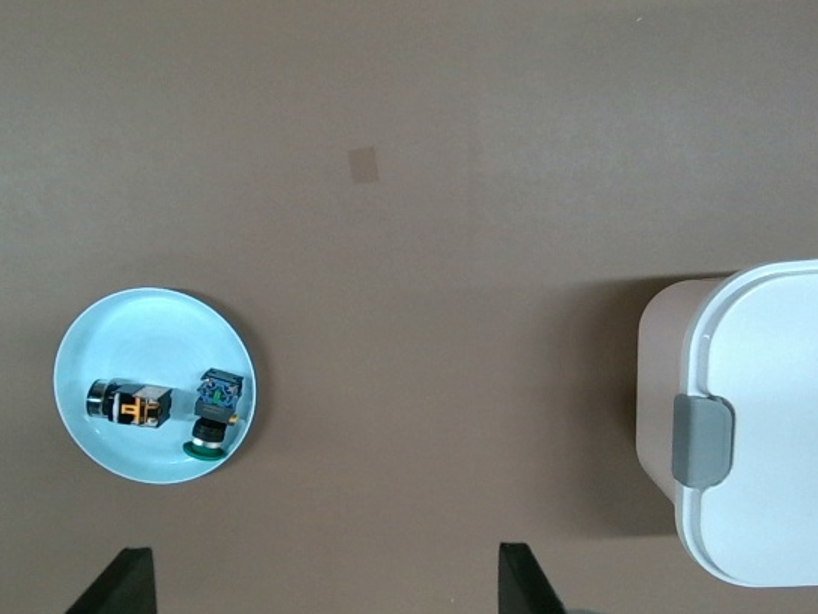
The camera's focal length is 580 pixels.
[request] What lateral offset do the fingertips have to make up to be aligned with the lid near (758, 420) in inches? Round it.
[reply] Measured sideways from the fingers, the position of the lid near (758, 420) is 11 in to the right.
[request] vertical offset of the light blue plate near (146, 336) from the tool axis in the end effector's frame in inches? Round it.
[reply] In the gripper's frame, the light blue plate sits relative to its pointing line, up or down, at 1 in up.
[request] How much more forward travel do the fingers need to be level with the lid near (758, 420) in inches? Round it.
[reply] The forward distance from the fingertips along the gripper's pointing direction to the lid near (758, 420) is 9 in.
[request] Is the light blue plate sitting left or right of the fingertips?
[reply] The lateral correction needed for the light blue plate is to the left.
[request] Approach-axis distance from fingertips to the light blue plate, please. Give it in inches. Round it.
[reply] Ignoring sideways offset, the light blue plate is ahead of the fingertips along the approach axis by 15 in.
